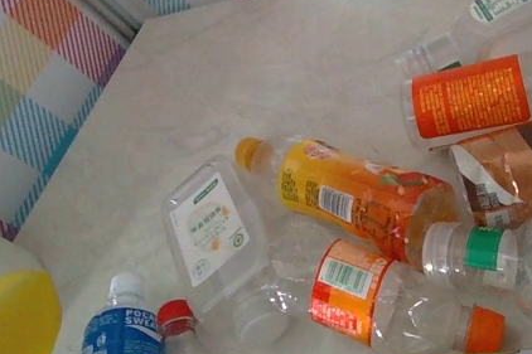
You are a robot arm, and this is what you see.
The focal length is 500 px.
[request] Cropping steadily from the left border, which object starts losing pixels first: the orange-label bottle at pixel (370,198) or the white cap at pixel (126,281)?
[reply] the white cap
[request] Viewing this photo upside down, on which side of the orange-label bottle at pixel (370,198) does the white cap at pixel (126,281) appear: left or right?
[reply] right
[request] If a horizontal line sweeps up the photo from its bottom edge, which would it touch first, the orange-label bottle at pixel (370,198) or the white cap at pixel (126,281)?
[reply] the white cap
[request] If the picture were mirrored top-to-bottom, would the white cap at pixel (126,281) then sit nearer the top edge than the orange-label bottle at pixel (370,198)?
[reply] yes
